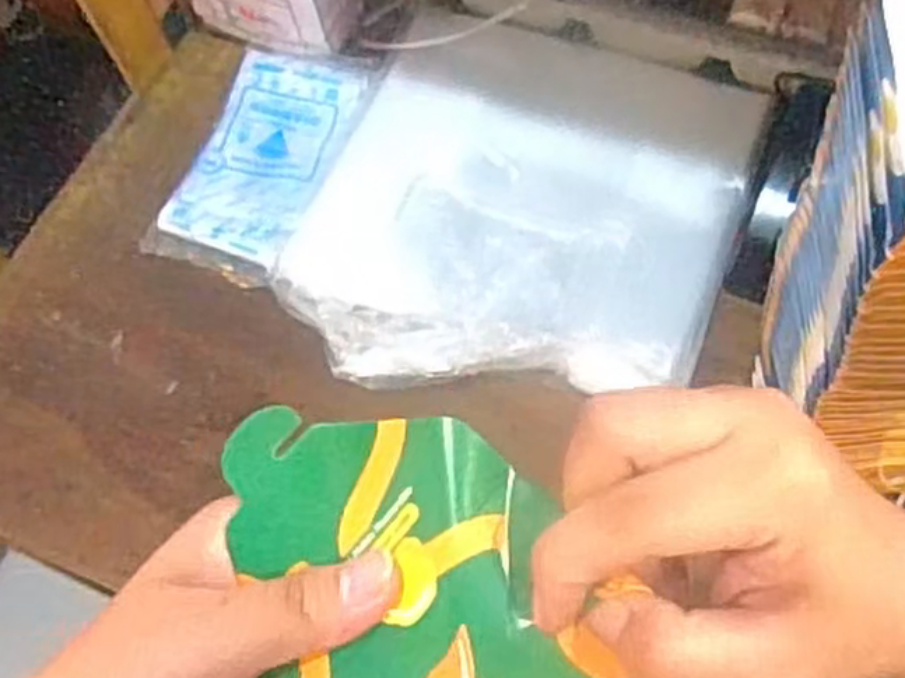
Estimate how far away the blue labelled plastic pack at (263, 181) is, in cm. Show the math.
Edges: (342, 58), (224, 273)
True span ≈ 19.5 cm
Span in pixels = √((342 − 224)² + (273 − 58)²) = 245 px
Focal length ≈ 1000 px
Depth = focal length × true span / span in pixels = 1000 × 19.5 / 245 = 79.6 cm
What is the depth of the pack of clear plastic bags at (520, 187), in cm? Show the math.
Edges: (305, 212), (746, 212)
True span ≈ 33.7 cm
Span in pixels = 746 − 305 = 441 px
Depth = focal length × true span / span in pixels = 1000 × 33.7 / 441 = 76.4 cm
